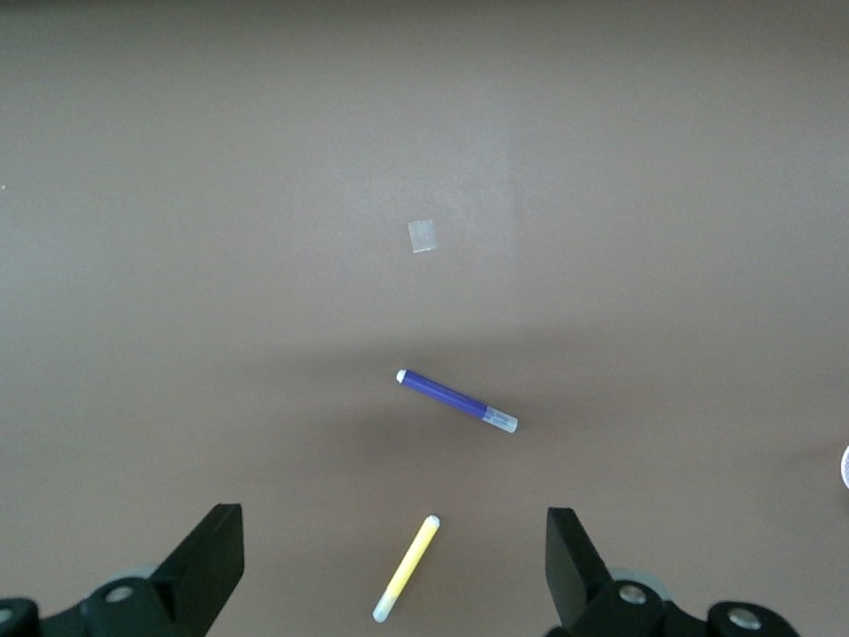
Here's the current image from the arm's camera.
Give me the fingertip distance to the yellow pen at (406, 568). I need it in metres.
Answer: 0.428m
